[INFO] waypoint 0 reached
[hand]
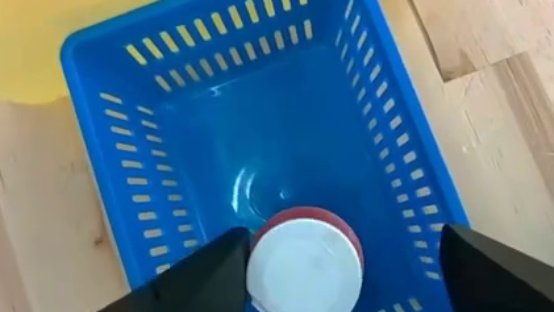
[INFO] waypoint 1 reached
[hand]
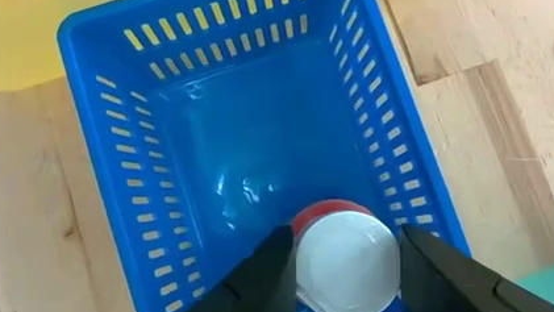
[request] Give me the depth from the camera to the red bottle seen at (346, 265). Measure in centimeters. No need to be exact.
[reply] Roughly 10cm from the viewpoint.
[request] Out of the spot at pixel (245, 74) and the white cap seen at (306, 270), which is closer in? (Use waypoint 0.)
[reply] Going with the white cap seen at (306, 270).
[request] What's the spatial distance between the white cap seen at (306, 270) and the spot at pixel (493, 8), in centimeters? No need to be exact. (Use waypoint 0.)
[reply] ~18cm
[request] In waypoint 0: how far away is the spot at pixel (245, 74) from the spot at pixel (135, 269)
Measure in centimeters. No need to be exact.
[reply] About 10cm apart.
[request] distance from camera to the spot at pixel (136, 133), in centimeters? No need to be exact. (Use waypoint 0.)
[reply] Close to 18cm.
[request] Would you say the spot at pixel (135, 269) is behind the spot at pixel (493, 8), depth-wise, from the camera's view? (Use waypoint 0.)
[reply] no
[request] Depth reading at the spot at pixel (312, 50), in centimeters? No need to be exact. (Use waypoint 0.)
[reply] About 21cm from the camera.
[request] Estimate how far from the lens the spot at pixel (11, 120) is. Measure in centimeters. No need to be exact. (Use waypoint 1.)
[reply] 22cm, roughly.
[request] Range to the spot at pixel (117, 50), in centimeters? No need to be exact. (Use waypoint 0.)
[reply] 17cm from the camera.
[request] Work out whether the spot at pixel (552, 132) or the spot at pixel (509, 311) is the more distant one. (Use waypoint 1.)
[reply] The spot at pixel (552, 132) is further.
